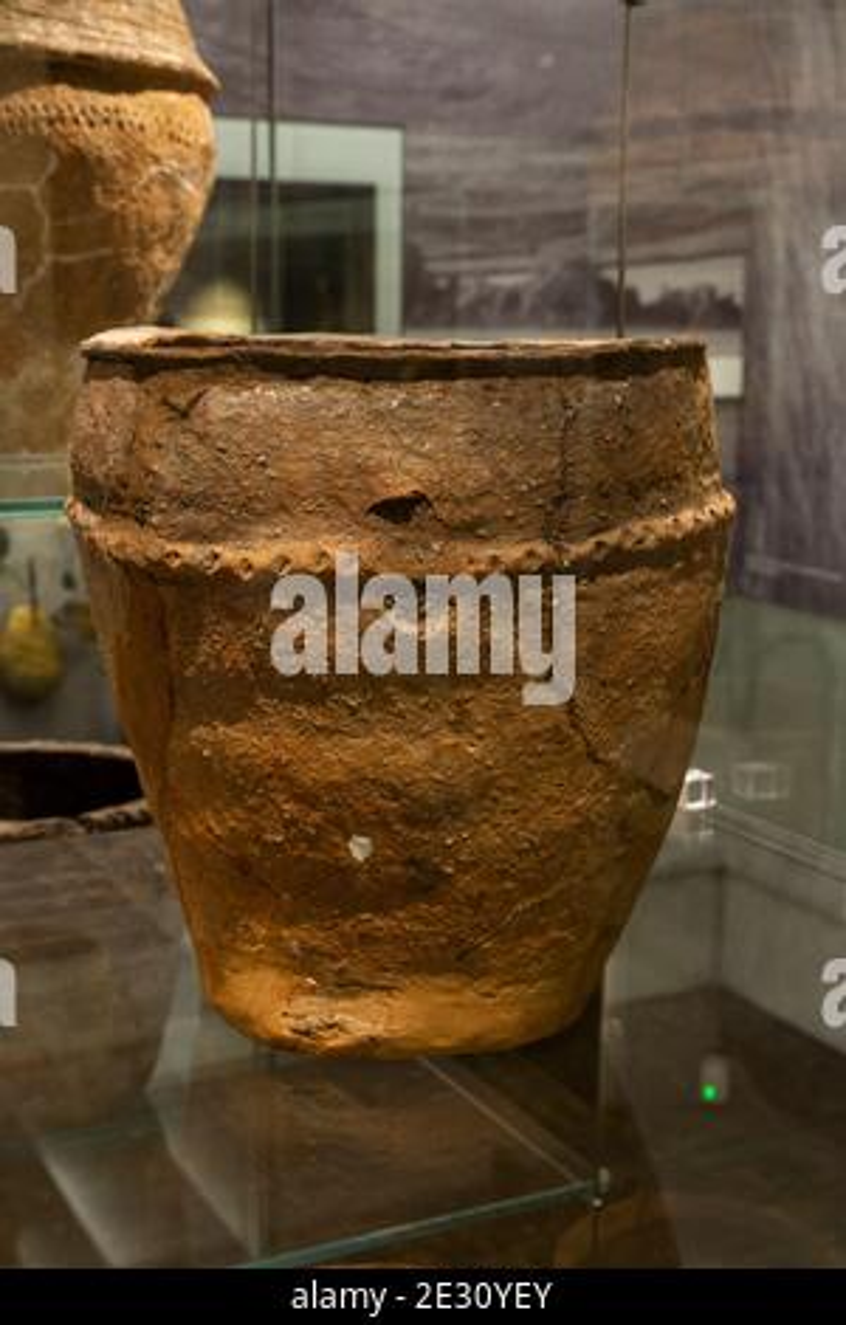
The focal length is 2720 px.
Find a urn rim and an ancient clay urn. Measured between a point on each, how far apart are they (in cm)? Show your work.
Urn rim: at (387, 356), depth ≈ 123.5 cm
Ancient clay urn: at (399, 771), depth ≈ 127.7 cm
Gap across the image ≈ 19.0 cm
Depth gap = 127.7 - 123.5 = 4.2 cm
Total distance = √(gap across the image² + depth gap²) = √(19.0² + 4.2²) = 19.5 cm
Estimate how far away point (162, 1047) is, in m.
1.428
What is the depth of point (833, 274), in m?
1.624
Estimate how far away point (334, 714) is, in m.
1.272
